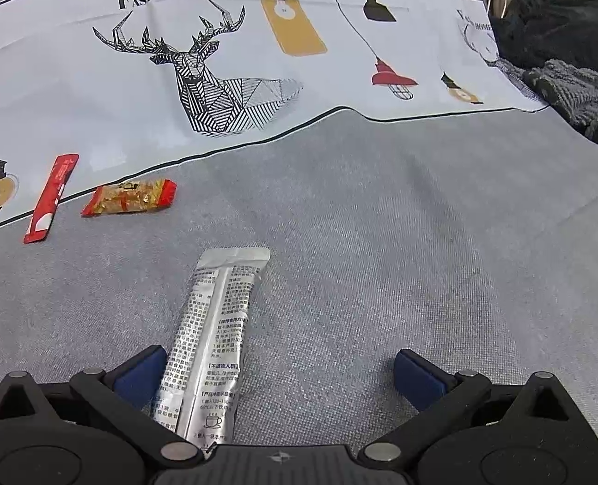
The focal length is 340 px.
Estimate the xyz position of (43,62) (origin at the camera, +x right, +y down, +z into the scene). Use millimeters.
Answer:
(-274, -207, 265)

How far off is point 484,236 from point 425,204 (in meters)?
0.048

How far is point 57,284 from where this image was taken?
16.9 centimetres

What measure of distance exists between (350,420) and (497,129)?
416mm

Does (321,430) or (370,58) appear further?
(370,58)

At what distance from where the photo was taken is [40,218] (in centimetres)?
21.3

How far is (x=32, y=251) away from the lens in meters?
0.189

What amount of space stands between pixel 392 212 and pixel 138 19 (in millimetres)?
351

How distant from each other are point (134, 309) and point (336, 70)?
35.2cm

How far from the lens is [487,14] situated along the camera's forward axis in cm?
58.4

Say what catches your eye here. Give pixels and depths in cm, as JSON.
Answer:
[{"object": "white printed cloth", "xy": [192, 67], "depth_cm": 31.8}, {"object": "silver sachet", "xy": [213, 344], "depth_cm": 14.5}]

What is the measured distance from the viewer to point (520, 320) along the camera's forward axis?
163 millimetres

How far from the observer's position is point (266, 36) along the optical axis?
0.365 meters

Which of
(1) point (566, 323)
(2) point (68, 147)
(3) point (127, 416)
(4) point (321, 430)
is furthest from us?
(2) point (68, 147)

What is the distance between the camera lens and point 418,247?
203 millimetres

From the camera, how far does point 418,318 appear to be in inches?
6.44

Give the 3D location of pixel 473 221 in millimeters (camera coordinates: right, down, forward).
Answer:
(126, -17, 227)

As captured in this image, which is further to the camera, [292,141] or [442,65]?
[442,65]
